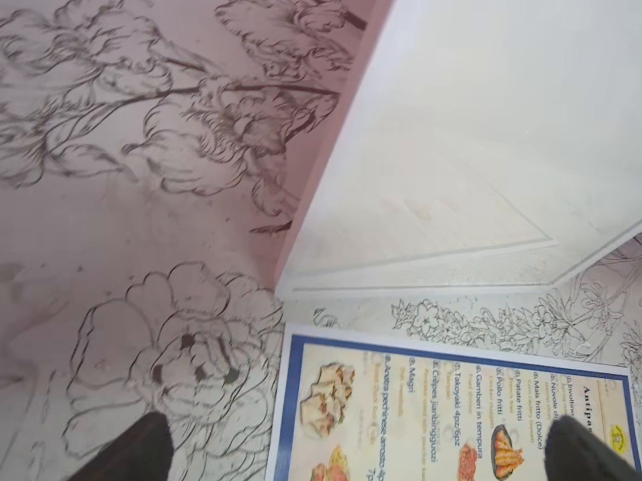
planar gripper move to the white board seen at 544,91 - Right 6.6 cm; up 6.4 cm.
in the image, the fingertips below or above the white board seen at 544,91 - Below.
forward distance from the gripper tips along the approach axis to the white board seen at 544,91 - 8.2 cm.
